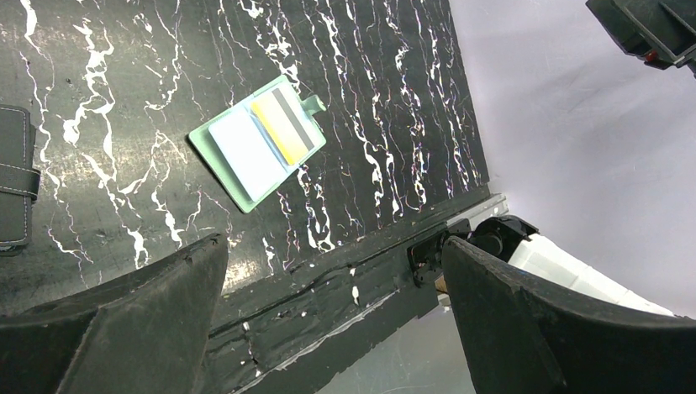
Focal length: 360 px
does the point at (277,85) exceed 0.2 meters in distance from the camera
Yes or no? Yes.
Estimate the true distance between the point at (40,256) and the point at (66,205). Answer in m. 0.044 meters.
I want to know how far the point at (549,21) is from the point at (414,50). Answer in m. 0.276 meters.
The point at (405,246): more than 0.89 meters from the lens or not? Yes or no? No.
